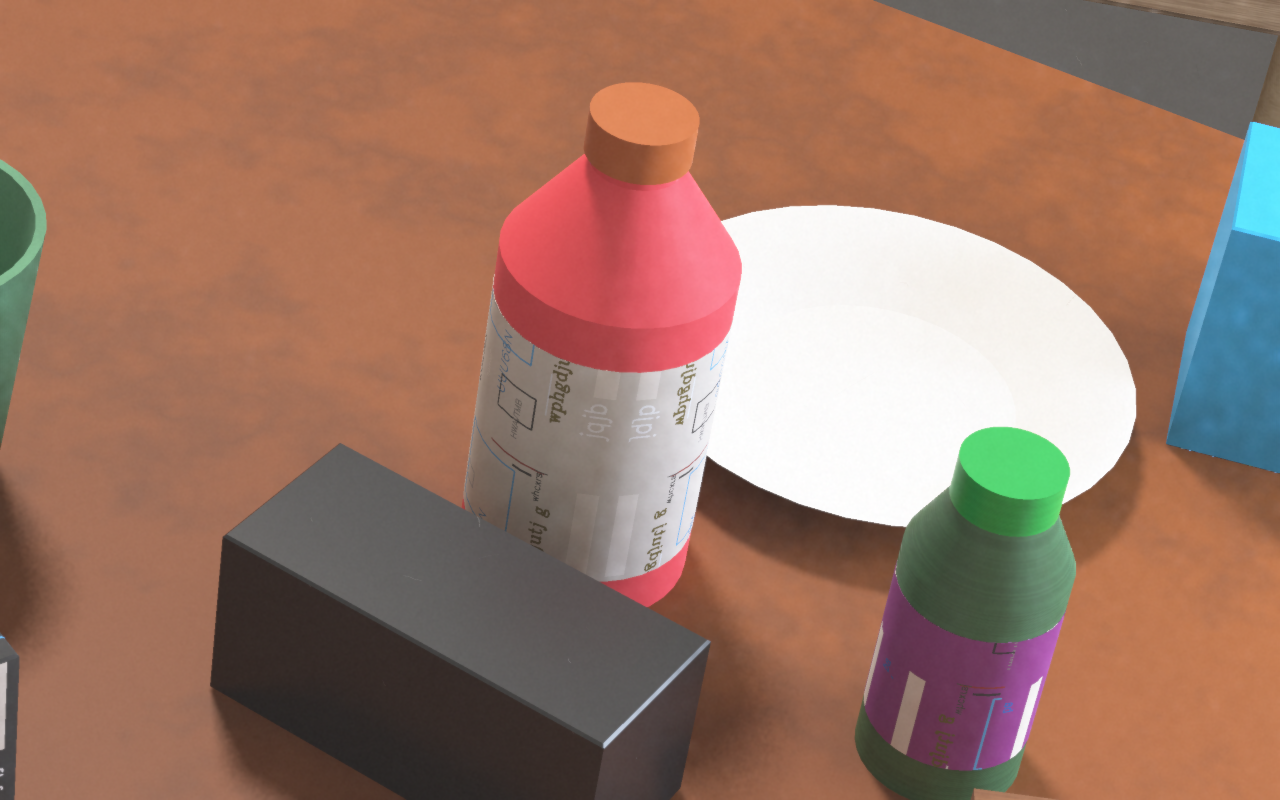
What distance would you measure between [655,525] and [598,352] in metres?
0.07

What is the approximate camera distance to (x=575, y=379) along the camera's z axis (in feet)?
3.04

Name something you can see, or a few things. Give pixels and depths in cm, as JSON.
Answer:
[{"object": "bottle", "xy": [970, 623], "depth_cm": 90.0}]

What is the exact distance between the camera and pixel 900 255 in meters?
1.12

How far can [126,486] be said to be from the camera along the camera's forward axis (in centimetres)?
99.9

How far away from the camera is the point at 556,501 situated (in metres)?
0.95

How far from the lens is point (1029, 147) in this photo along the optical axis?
1.21 meters

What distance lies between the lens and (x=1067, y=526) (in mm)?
1046

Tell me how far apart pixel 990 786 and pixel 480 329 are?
0.796ft

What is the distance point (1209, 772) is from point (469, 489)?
22.8cm

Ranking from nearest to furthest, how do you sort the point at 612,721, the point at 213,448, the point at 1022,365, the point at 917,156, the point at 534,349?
the point at 612,721 < the point at 534,349 < the point at 213,448 < the point at 1022,365 < the point at 917,156

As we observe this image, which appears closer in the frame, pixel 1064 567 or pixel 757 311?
pixel 1064 567

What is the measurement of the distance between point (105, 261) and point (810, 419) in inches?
9.10

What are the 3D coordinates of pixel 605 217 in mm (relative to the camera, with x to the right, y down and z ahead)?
(-9, -49, 914)

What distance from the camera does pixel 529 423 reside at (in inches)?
37.16

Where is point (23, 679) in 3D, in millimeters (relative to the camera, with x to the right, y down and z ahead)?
(-170, 77, 931)

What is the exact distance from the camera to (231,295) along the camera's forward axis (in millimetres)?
1078

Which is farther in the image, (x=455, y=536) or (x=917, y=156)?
(x=917, y=156)
